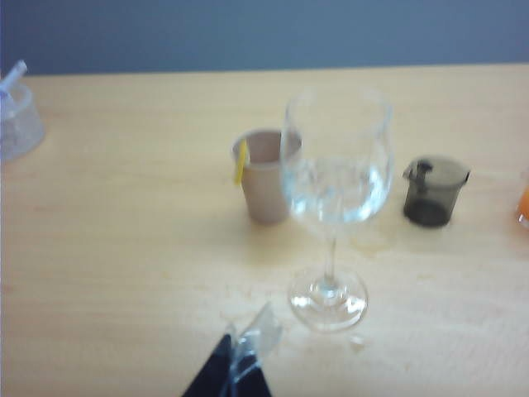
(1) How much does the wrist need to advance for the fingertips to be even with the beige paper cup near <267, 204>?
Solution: Looks like 296 millimetres.
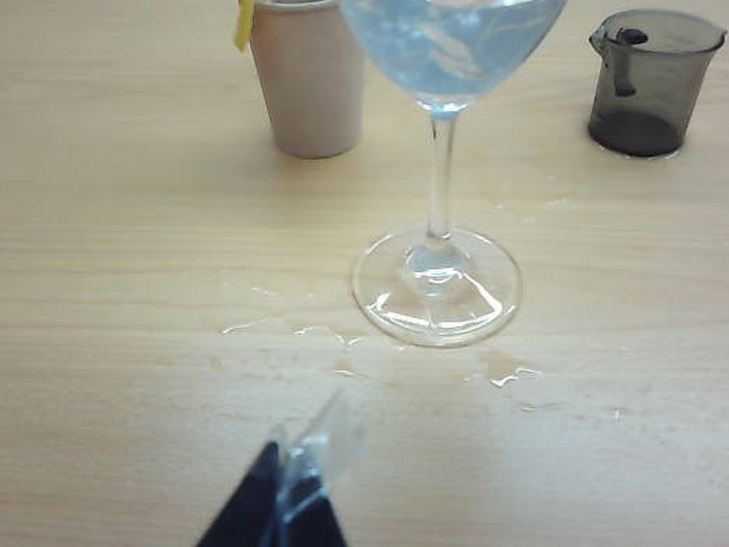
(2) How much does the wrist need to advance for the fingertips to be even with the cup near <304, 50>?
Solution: Looks like 248 millimetres.
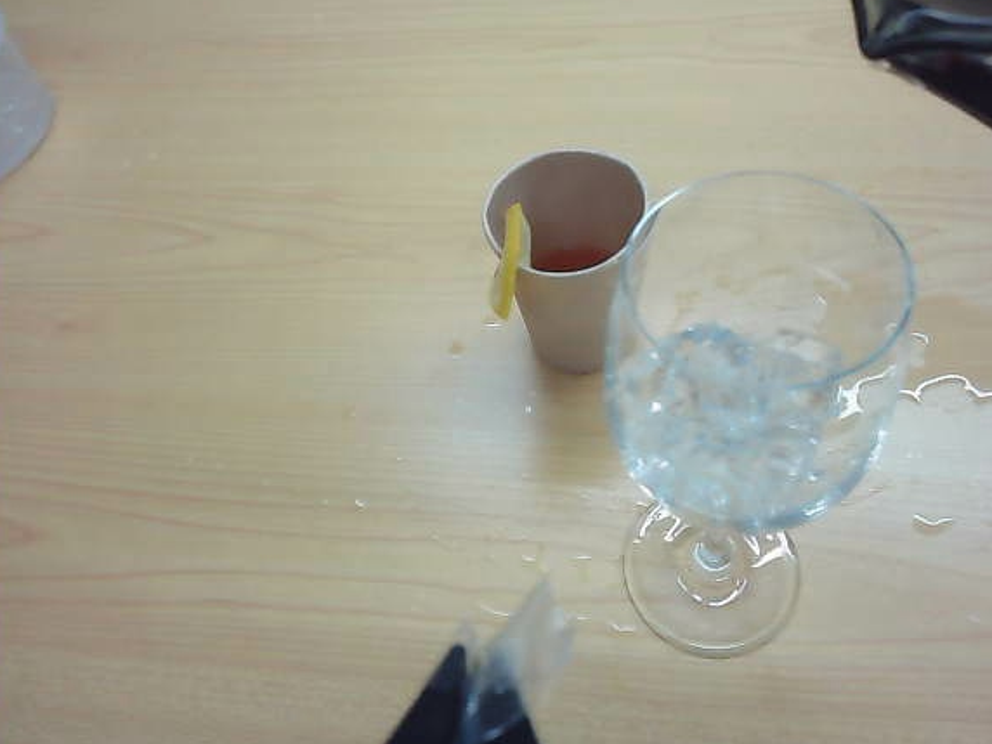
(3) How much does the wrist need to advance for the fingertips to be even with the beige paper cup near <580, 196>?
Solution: Looks like 305 millimetres.
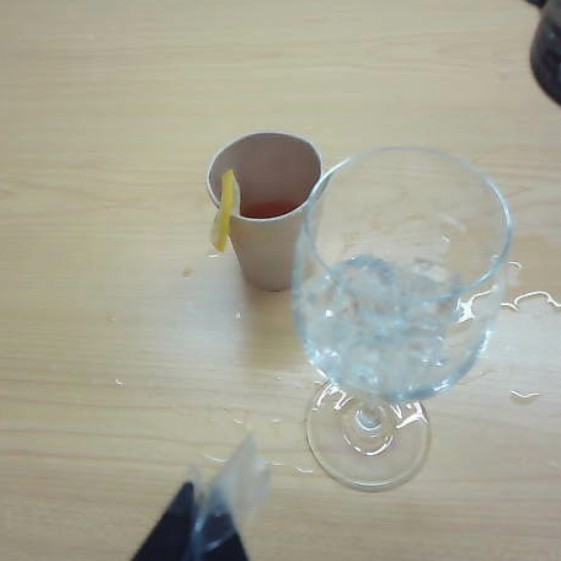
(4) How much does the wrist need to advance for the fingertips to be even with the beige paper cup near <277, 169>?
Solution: Looks like 306 millimetres.
